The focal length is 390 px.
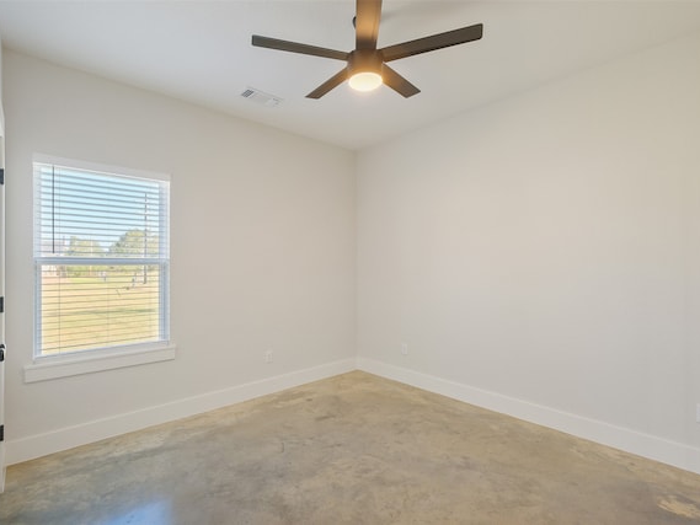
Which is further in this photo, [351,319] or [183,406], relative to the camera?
[351,319]

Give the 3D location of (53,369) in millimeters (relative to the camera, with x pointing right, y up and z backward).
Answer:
(-2061, -744, -2650)

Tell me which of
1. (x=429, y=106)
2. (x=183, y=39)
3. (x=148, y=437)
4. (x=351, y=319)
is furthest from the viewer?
(x=351, y=319)

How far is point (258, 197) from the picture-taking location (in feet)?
12.6

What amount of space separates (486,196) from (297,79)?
6.36 ft

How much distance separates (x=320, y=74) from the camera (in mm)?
2897

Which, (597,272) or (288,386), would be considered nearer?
(597,272)

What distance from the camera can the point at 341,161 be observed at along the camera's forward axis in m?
4.67

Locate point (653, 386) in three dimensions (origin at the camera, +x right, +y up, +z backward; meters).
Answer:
(2.07, -0.85, -2.68)

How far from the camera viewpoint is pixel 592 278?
295 centimetres

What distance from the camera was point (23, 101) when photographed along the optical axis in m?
2.57

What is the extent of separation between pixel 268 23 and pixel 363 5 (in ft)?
2.73

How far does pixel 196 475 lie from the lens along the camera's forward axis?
240 cm

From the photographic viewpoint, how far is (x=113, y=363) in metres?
2.93

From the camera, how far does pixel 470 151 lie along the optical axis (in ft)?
12.1

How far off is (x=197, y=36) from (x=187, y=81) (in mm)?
638

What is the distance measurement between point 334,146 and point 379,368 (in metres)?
2.66

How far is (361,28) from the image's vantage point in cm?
192

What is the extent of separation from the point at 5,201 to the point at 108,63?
1.16 metres

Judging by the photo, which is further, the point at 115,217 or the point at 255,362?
the point at 255,362

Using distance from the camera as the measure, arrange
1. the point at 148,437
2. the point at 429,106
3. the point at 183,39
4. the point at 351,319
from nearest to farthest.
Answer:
the point at 183,39 → the point at 148,437 → the point at 429,106 → the point at 351,319

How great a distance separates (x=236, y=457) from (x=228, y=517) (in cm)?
61

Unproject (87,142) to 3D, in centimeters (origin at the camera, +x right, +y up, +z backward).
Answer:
(-193, 89, -282)
